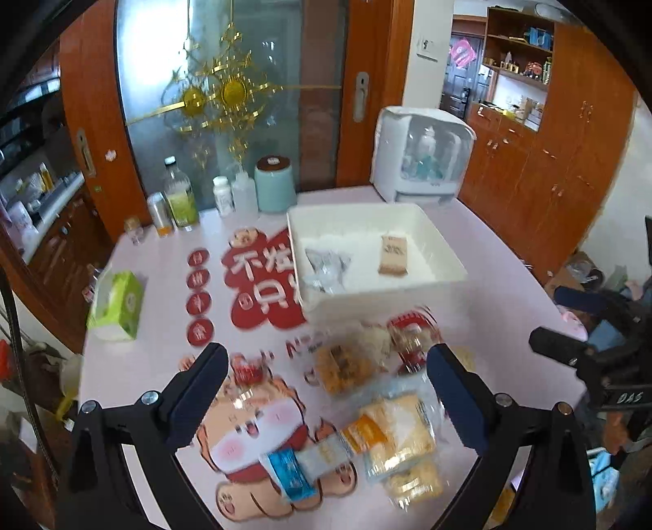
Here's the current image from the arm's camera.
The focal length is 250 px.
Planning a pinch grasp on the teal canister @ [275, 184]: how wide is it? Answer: 9.9 cm, roughly.
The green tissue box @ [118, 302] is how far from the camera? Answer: Looks like 34.8 cm.
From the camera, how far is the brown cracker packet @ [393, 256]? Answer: I'd estimate 53.5 cm.
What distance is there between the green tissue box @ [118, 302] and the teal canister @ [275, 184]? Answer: Just about 44.6 cm.
